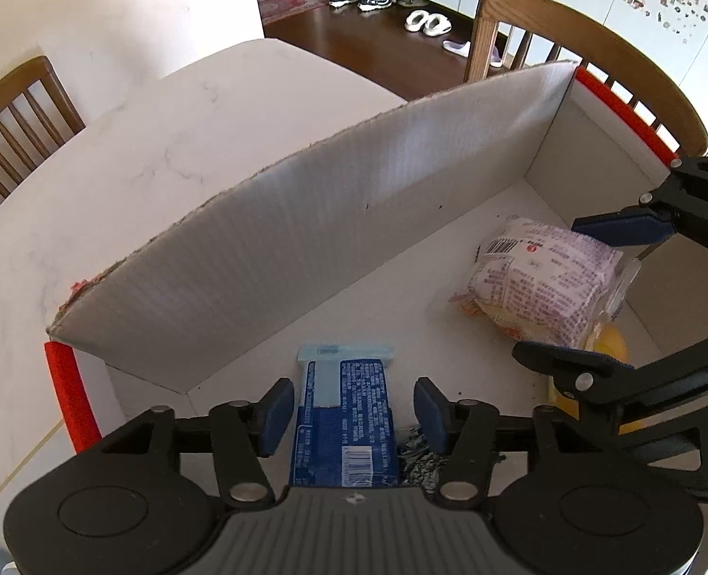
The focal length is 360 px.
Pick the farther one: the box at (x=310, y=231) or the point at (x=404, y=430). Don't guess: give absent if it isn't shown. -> The point at (x=404, y=430), I'd say.
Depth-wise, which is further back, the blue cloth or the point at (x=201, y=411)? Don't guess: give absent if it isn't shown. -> absent
